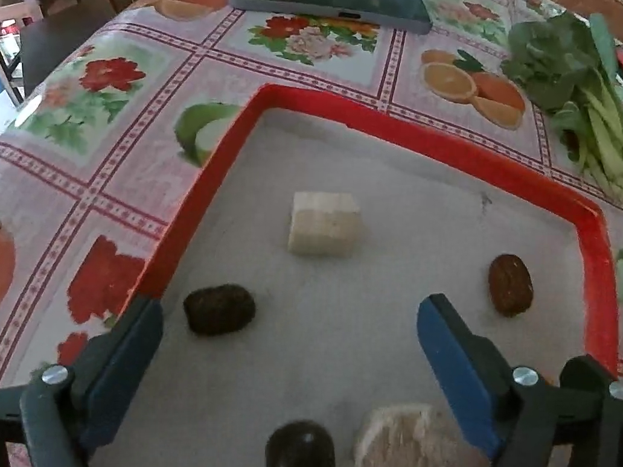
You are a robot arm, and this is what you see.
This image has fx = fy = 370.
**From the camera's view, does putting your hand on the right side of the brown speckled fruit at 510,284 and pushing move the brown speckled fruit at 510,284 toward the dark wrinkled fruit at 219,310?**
yes

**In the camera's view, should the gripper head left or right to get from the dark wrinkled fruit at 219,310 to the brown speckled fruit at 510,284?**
right

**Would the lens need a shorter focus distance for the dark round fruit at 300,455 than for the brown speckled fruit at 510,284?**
yes

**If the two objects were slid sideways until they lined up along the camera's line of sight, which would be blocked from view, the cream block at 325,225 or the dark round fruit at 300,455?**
the cream block

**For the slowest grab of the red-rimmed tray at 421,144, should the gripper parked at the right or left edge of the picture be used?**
left

